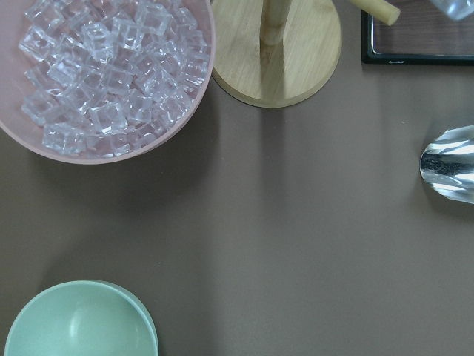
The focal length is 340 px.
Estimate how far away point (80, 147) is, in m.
0.288
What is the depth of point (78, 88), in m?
0.323
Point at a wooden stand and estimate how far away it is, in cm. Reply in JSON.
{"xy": [275, 70], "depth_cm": 36.3}
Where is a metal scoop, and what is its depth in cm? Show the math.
Pixel: (449, 173)
Endpoints: (446, 130), (446, 197)
Span in the image = 197 - 130 = 67 px
Physical span ≈ 6.9 cm
Depth = focal length · physical span / span in the image = 340 · 6.9 / 67 = 35.0 cm
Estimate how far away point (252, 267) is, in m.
0.362
